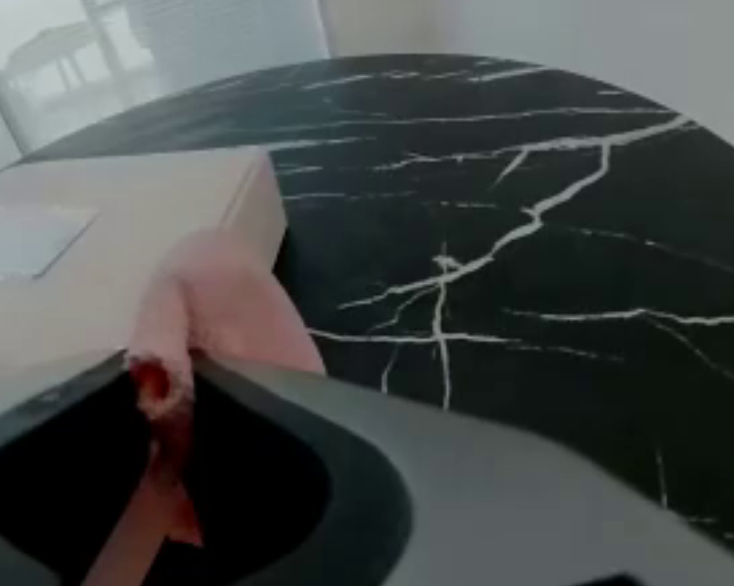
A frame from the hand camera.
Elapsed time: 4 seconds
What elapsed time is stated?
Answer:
4 seconds.
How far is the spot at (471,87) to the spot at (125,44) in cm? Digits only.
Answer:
102.5
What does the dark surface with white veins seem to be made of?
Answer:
It seems to be made of black marble or a material patterned to resemble it.
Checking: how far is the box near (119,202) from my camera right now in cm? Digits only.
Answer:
17.5
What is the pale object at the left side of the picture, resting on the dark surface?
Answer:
It appears to be a pale box with a lighter patch on its top.
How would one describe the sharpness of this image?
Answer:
Somewhat soft and blurry.
